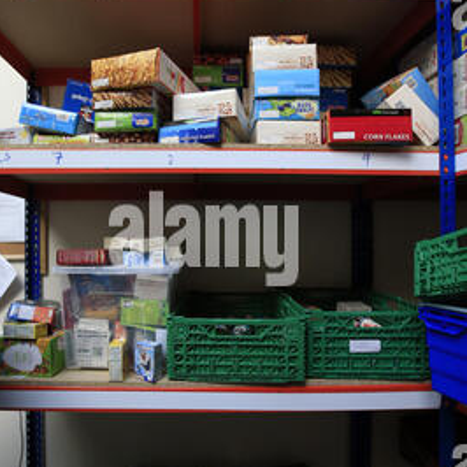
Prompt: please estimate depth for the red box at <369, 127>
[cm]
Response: 143.4 centimetres.

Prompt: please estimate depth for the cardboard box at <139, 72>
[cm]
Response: 150.2 centimetres.

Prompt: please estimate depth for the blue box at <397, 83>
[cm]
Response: 157.0 centimetres.

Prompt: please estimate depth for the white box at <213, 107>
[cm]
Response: 151.9 centimetres.

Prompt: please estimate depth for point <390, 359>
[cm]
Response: 150.1 centimetres.

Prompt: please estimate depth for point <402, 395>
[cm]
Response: 147.9 centimetres.

